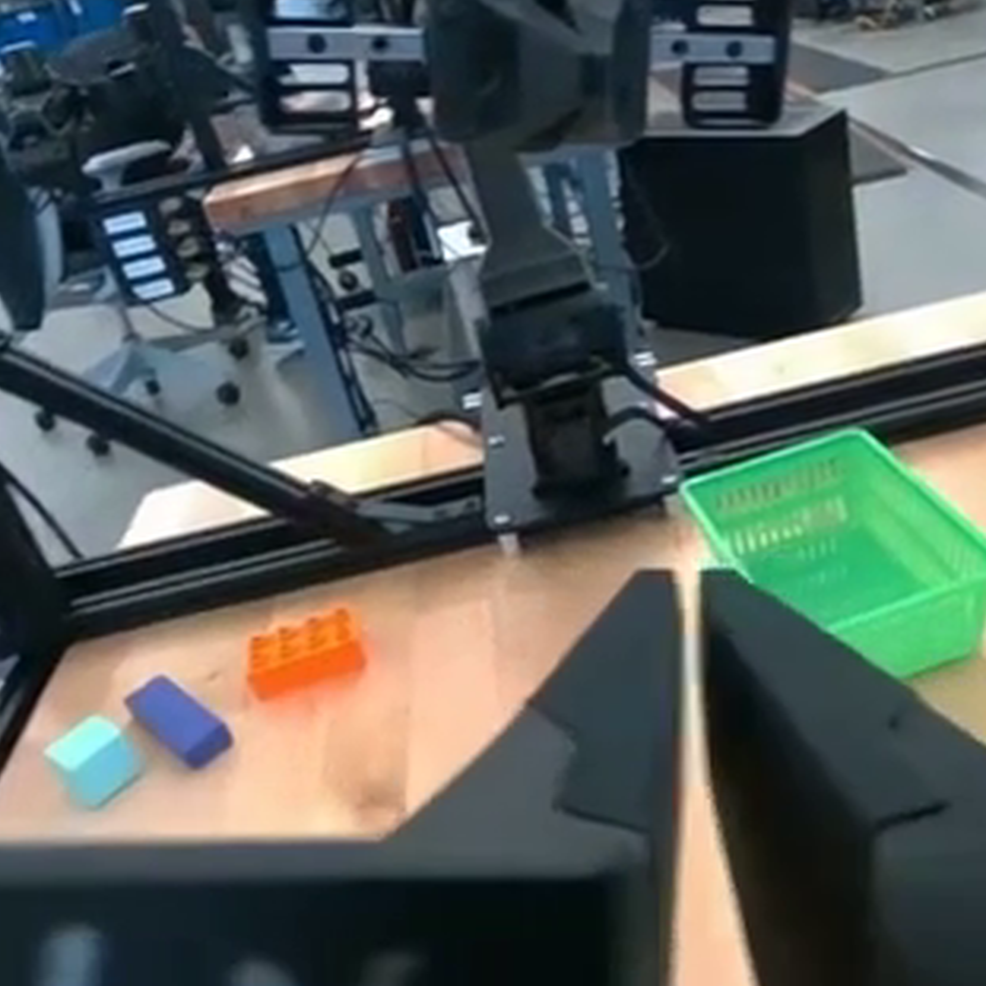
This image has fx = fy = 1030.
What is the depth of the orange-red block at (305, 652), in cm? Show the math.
Real size ≈ 6.2 cm
Endpoints: (247, 670), (356, 638)
Size in pixels = sqrt((356 - 247)^2 + (670 - 638)^2) = 114 px
Depth = focal length * real size / size in pixels = 1030 * 6.2 / 114 = 56.0 cm
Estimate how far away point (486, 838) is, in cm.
5.6
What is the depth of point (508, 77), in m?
0.312
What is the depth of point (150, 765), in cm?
52.8
